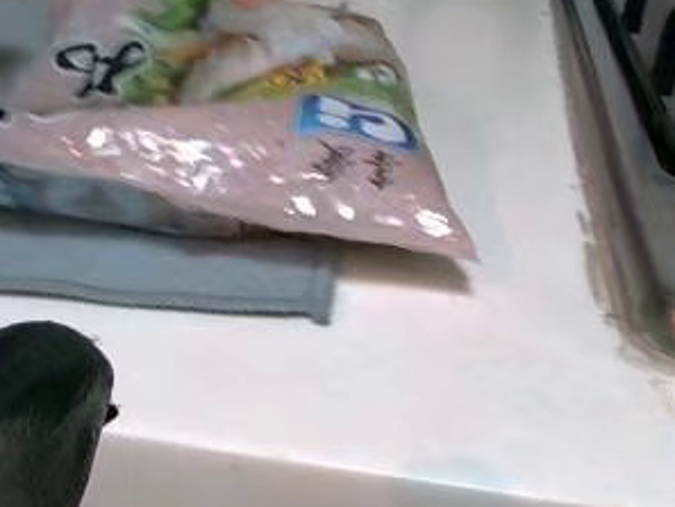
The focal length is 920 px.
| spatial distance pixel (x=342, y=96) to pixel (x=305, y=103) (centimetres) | 1.2 |
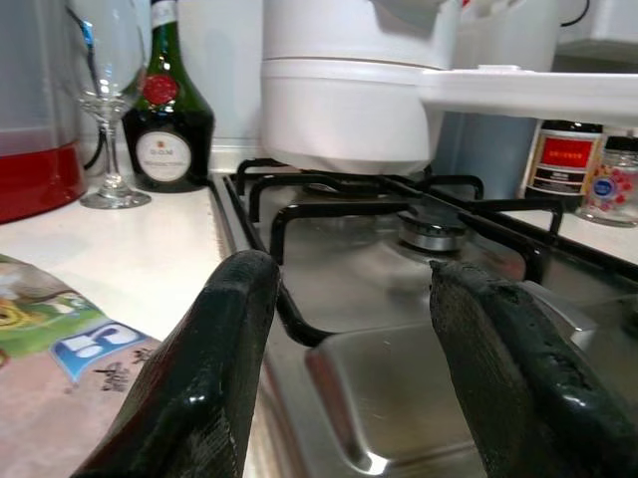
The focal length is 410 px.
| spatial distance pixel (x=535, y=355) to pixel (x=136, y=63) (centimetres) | 46.1 |
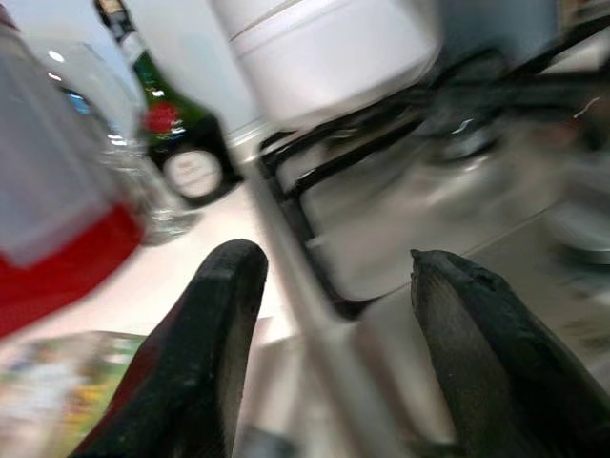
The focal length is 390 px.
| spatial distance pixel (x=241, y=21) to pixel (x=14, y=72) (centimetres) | 21.8 |
